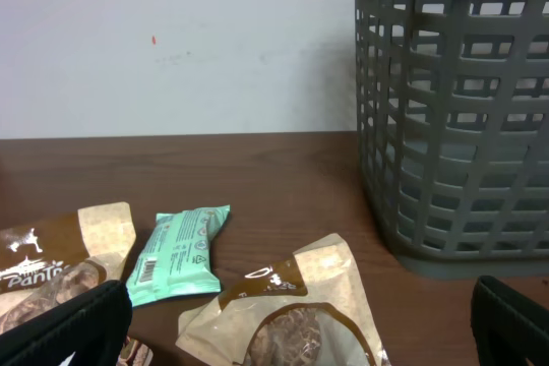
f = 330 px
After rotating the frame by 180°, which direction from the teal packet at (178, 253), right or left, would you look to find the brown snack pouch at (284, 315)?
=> left
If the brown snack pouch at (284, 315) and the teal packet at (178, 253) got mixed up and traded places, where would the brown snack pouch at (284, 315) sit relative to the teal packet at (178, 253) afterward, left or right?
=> left
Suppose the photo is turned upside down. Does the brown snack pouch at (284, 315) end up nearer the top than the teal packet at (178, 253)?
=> yes
